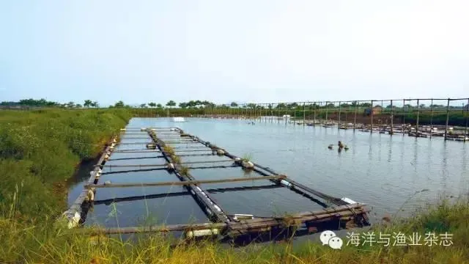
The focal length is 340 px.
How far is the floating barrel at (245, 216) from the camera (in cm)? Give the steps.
Endpoints: (233, 217), (254, 217)
True span ≈ 30.8 cm
Span in the image = 254 - 233 = 21 px
Depth = focal length * true span / span in the image = 340 * 30.8 / 21 = 498.7 cm
